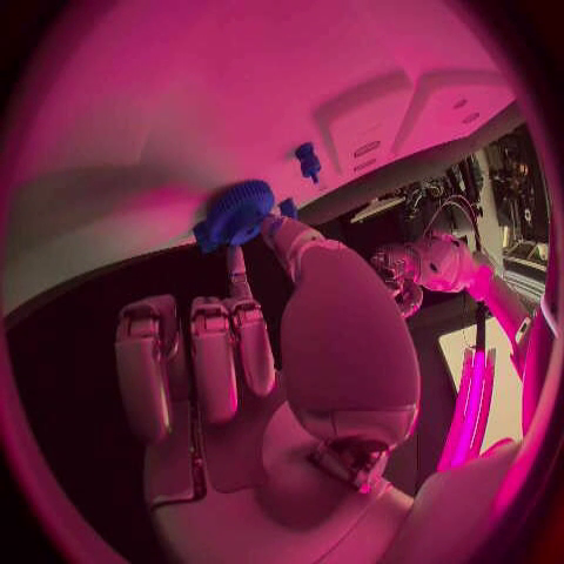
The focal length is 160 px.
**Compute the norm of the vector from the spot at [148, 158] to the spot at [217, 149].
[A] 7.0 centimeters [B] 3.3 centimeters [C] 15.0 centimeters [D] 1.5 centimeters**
[B] 3.3 centimeters

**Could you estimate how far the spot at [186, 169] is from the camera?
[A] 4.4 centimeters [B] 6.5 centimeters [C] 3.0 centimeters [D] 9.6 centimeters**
[B] 6.5 centimeters

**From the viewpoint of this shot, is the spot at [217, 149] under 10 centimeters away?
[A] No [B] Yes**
[B] Yes

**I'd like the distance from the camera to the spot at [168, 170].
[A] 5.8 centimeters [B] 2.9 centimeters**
[A] 5.8 centimeters

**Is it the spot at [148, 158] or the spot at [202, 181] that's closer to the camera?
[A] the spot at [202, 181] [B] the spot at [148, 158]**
[B] the spot at [148, 158]

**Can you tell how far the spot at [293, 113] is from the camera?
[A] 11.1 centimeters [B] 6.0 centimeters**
[B] 6.0 centimeters

